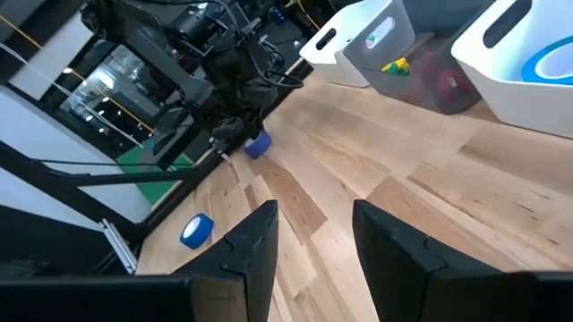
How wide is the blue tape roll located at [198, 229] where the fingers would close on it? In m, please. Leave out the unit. 0.060
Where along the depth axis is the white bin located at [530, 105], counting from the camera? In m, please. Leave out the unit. 0.211
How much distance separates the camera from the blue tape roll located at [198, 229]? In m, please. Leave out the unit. 0.503
